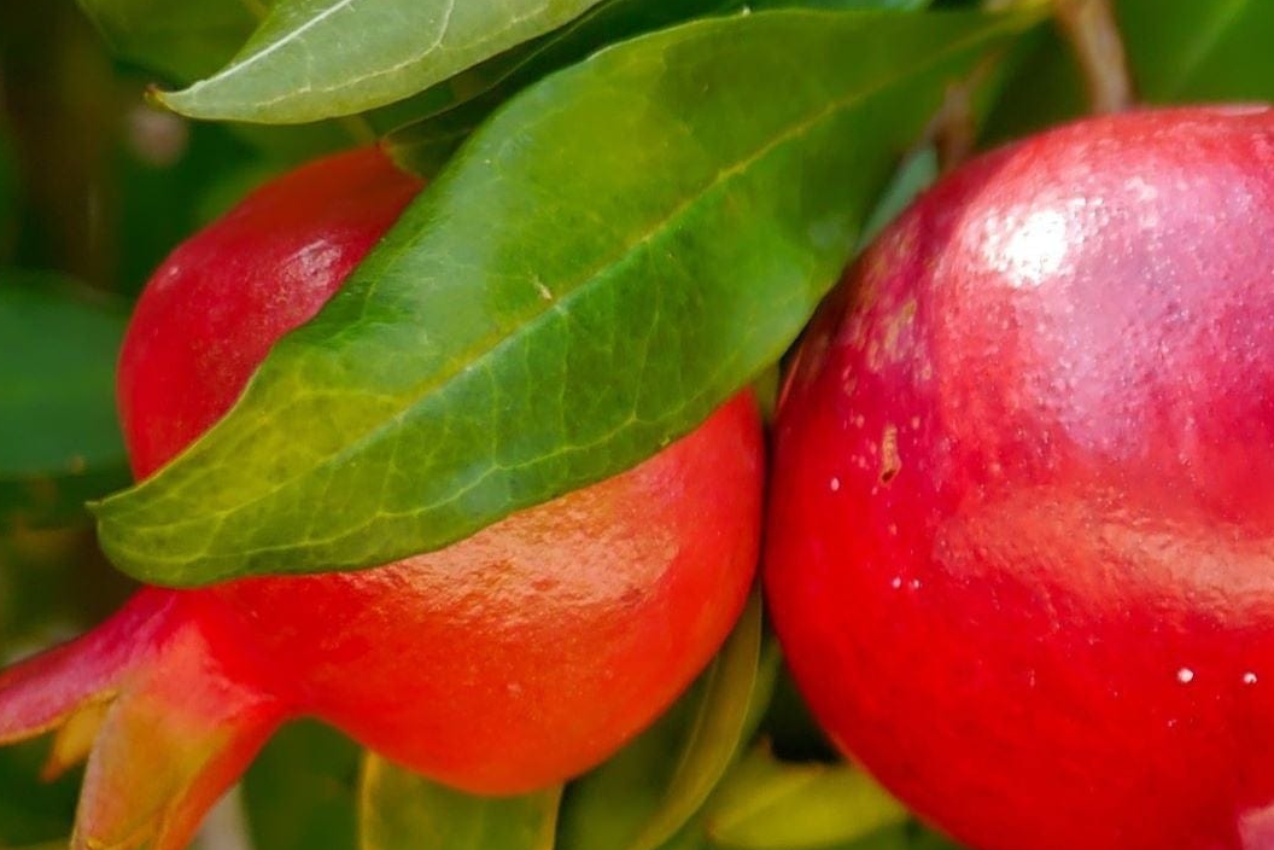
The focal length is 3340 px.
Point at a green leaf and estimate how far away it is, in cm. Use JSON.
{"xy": [556, 298], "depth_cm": 24.8}
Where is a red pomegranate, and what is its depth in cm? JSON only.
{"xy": [1228, 552], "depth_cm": 25.0}
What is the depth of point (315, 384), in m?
0.24
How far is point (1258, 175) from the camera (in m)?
0.26
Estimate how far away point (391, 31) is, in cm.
24.7
